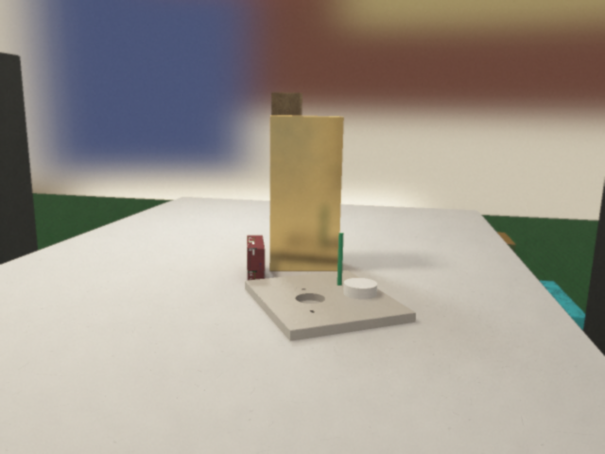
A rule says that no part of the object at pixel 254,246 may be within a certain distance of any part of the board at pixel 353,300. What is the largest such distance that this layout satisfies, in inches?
About 0.2 in

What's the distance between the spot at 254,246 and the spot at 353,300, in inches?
About 5.6 in

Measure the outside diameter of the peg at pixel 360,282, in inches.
About 1.4 in

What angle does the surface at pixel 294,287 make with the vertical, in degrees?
About 90 degrees

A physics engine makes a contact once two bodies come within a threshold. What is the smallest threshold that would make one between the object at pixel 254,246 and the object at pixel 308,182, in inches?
About 0.3 in

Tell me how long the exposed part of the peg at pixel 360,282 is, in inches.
About 0.5 in

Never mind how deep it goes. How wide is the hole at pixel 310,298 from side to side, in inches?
About 1.3 in

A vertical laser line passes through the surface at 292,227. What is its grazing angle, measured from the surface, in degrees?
About 0 degrees

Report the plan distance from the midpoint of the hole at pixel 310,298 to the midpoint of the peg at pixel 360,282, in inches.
About 2.3 in

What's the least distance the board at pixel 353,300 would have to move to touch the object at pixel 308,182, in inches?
About 1.1 in

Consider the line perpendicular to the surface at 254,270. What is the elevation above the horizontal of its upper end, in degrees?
About 0 degrees

